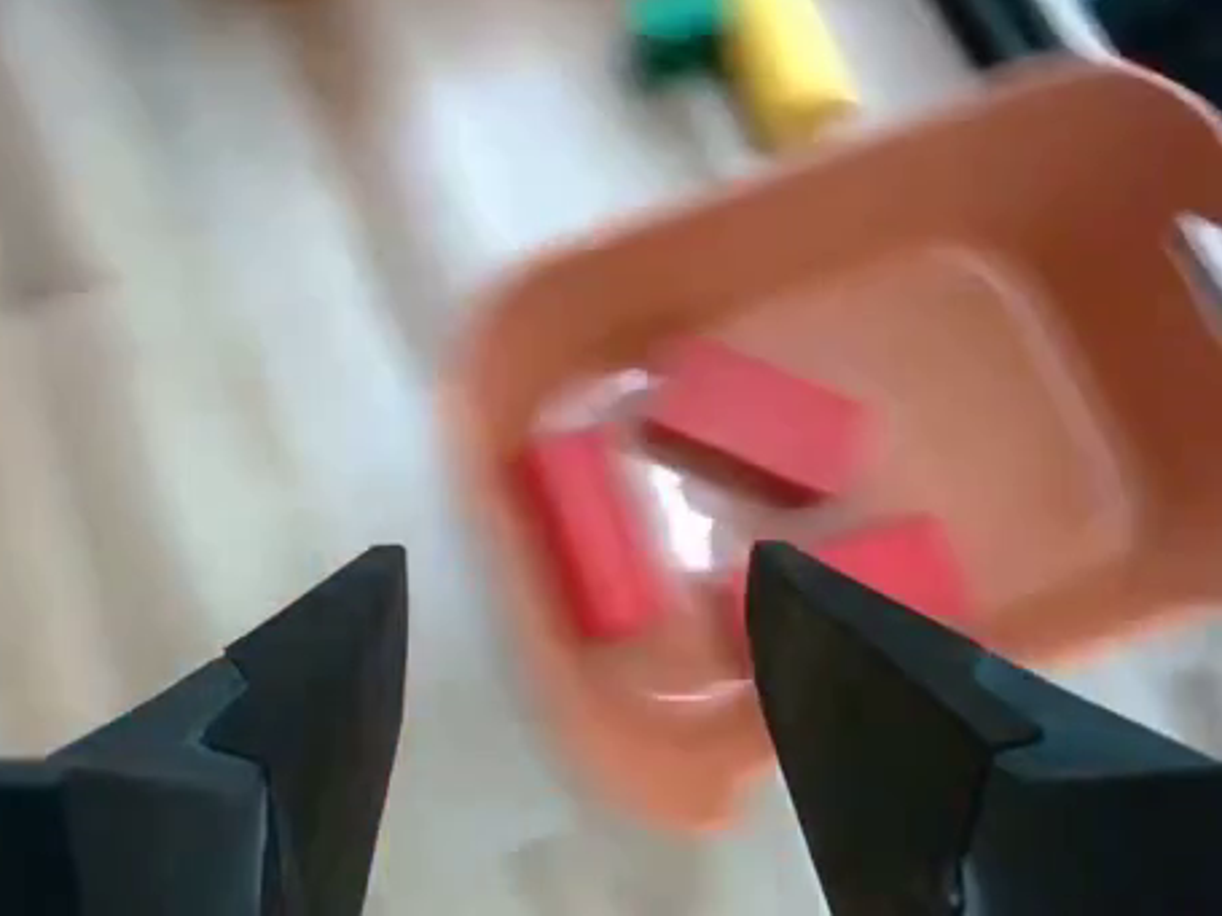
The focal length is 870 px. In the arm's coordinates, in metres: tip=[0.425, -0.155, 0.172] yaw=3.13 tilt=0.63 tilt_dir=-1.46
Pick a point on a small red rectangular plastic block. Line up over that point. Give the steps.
Small red rectangular plastic block: at (734, 406)
Going straight down, the gripper lands at: (568, 636)
Offset right in the image ~ 0.049 m
Offset up in the image ~ 0.065 m
Image right, in the arm's axes = (cos(yaw), sin(yaw)) = (cos(3.13), sin(3.13)) = (-1.000, 0.012)
Image up, in the arm's axes = (-sin(yaw), cos(yaw)) = (-0.012, -1.000)
Move = offset right * image right + offset up * image up = 0.049 * (-1.000, 0.012) + 0.065 * (-0.012, -1.000) = (-0.050, -0.064) m
New position = tip + move = (0.425, -0.155) + (-0.050, -0.064) = (0.375, -0.219) m
Distance to move = sqrt((-0.050)**2 + (-0.064)**2) = 0.081 m
Lined up to begin with (within 0.02 m)? 0.081 >= 0.02, so no
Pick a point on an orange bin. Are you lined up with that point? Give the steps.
Orange bin: at (949, 269)
Going straight down, the gripper lands at: (568, 636)
Offset right in the image ~ 0.126 m
Offset up in the image ~ 0.116 m
Image right, in the arm's axes = (cos(yaw), sin(yaw)) = (cos(3.13), sin(3.13)) = (-1.000, 0.012)
Image up, in the arm's axes = (-sin(yaw), cos(yaw)) = (-0.012, -1.000)
Move = offset right * image right + offset up * image up = 0.126 * (-1.000, 0.012) + 0.116 * (-0.012, -1.000) = (-0.127, -0.114) m
New position = tip + move = (0.425, -0.155) + (-0.127, -0.114) = (0.298, -0.269) m
Distance to move = sqrt((-0.127)**2 + (-0.114)**2) = 0.171 m
Lined up (within 0.02 m)? 0.171 >= 0.02, so no
